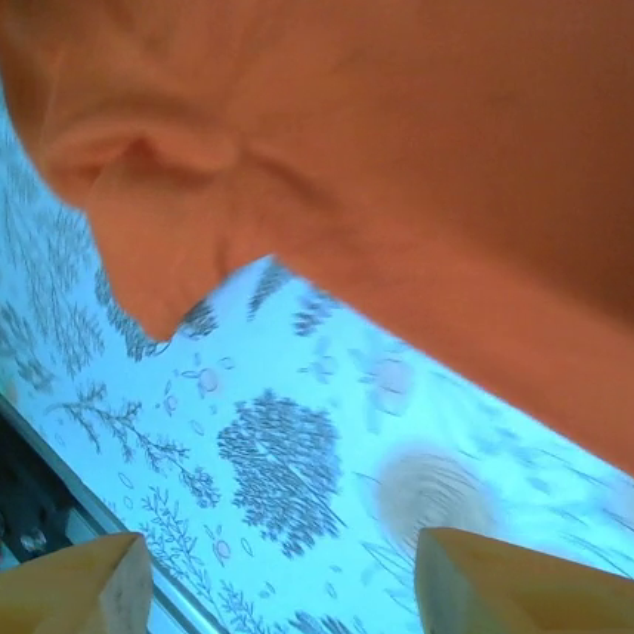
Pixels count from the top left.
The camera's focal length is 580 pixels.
(1) Euclidean distance, fingertips → the orange hem seen at (417, 325) in inches? Round it. Format: JSON
Solution: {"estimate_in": 3}
